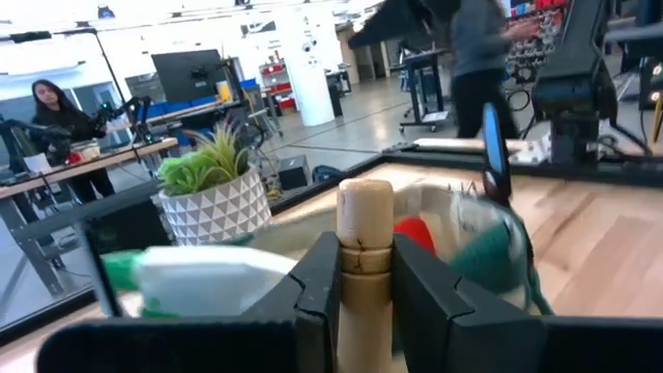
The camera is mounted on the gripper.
Query: Please tell me the depth of the point at x=246, y=113 as seen from the camera. Report lengths in metres. Return JSON.
Result: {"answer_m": 3.60}
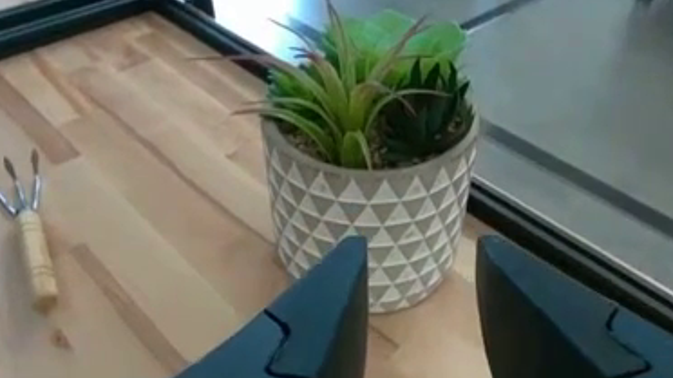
Query: Please tell me the depth of the point at x=619, y=359 as seen from the camera. Report lengths in metres. Return JSON.
Result: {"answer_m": 0.06}
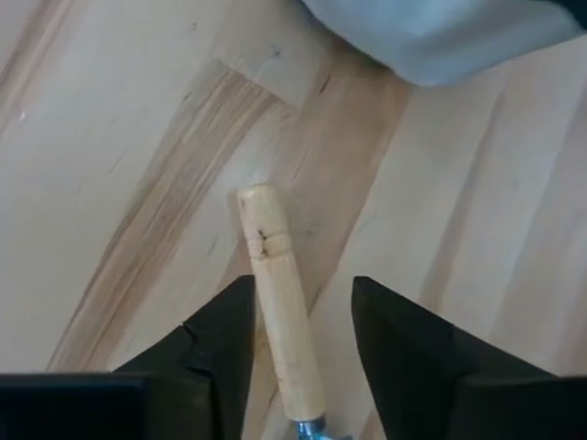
Query: Please tell me the depth of the point at x=11, y=373 as seen from the camera. Report lengths in metres. Return JSON.
Result: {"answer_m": 0.13}
